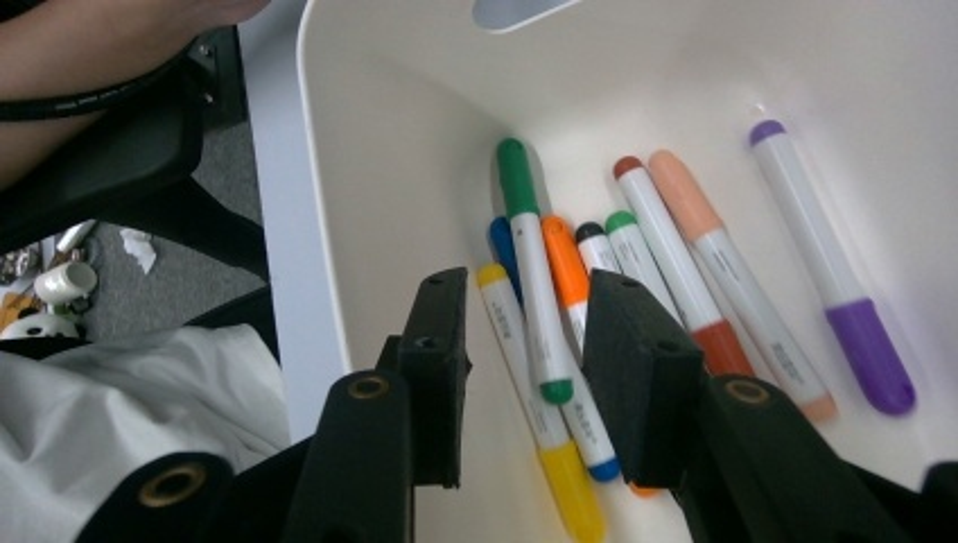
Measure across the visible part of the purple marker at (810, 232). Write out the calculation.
Physical span: about 13.3 cm
Opposite edges: (757, 126), (902, 417)
Apparent span = sqrt((902 - 757)^2 + (417 - 126)^2) = 325 px
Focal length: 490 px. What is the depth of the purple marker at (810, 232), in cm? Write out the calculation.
Depth = focal length * physical span / apparent span = 490 * 13.3 / 325 = 20.1 cm
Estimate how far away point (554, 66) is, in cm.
21.4
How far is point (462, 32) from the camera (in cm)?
18.4
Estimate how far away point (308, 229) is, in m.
0.303
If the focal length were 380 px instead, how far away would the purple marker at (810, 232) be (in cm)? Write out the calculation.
Depth = focal length * physical span / apparent span = 380 * 13.3 / 325 = 15.6 cm
